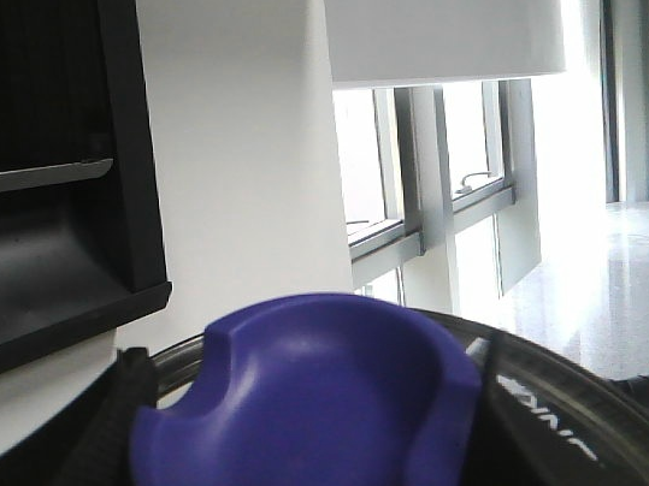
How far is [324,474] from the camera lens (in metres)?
0.099

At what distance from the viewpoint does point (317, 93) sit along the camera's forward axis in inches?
29.37

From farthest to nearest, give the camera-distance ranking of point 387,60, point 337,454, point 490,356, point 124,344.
point 387,60, point 124,344, point 490,356, point 337,454

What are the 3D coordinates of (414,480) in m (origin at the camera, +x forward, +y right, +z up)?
(0.095, 0.014, -0.037)

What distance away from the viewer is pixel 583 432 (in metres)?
0.164

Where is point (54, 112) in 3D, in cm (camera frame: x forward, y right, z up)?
(43.1, -19.9, 9.7)

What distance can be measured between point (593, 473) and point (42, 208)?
0.441 meters

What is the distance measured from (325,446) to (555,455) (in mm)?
38

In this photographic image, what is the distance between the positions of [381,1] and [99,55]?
0.837 metres

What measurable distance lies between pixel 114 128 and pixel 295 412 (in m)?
0.363

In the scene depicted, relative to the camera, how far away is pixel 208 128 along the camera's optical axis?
59.5 centimetres

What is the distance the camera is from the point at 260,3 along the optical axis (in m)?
0.652

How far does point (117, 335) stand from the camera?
0.522 m

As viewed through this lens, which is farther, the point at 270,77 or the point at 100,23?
the point at 270,77

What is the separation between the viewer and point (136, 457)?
0.297ft

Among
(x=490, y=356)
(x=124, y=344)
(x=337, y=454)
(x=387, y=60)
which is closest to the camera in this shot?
(x=337, y=454)

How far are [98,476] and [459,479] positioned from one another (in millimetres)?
57

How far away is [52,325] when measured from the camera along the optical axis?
1.318ft

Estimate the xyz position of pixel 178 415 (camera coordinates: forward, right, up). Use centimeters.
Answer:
(10.1, -2.5, -2.9)

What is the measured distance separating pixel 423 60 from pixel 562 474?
4.265 ft

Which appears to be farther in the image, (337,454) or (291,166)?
(291,166)

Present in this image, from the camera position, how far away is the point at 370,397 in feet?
0.363

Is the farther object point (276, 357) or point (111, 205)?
point (111, 205)
